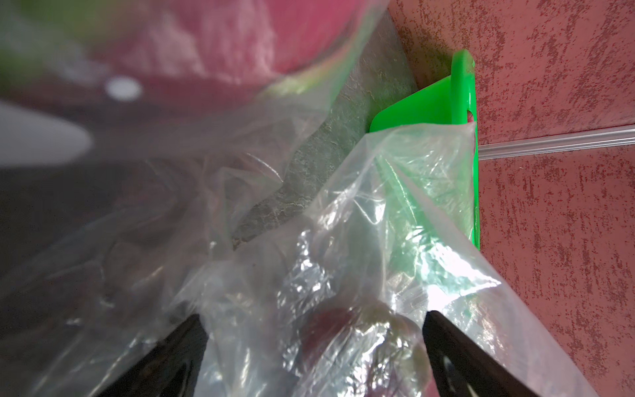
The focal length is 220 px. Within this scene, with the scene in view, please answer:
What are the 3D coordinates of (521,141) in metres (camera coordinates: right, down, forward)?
(0.574, -0.146, 0.619)

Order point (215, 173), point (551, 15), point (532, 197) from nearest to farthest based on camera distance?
point (215, 173), point (551, 15), point (532, 197)

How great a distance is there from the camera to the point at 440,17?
33.5 centimetres

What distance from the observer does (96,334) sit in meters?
0.076

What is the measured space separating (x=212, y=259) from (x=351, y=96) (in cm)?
19.4

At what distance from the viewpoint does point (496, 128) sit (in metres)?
0.580

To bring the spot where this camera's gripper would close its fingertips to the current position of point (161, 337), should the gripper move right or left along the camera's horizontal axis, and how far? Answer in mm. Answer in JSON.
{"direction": "left", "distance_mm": 63}

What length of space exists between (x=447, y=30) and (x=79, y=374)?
503mm

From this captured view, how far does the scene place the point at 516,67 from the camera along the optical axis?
1.311 ft

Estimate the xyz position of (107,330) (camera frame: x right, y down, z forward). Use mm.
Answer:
(-73, 44, 78)

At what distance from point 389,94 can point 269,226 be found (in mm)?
282

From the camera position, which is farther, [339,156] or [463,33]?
[463,33]

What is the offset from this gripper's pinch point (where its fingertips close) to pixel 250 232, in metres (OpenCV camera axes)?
(-0.037, -0.032, 0.032)

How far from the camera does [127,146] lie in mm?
84

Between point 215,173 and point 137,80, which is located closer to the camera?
point 137,80

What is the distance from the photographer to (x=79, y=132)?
0.074m

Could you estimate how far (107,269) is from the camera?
0.078 metres

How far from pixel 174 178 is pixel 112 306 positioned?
0.049 metres

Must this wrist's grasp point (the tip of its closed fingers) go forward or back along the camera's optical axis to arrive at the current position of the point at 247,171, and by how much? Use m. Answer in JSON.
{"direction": "forward", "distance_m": 0.031}

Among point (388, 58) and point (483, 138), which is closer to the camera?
point (388, 58)

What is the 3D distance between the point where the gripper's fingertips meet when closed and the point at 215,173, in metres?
0.081

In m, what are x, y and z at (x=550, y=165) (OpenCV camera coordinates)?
(0.631, -0.080, 0.596)

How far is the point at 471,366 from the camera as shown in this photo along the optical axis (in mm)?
68

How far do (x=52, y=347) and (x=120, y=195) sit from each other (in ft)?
0.153

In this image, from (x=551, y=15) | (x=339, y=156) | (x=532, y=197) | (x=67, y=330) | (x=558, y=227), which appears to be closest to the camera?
(x=67, y=330)

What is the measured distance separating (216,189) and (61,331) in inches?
2.64

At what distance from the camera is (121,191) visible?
0.082 m
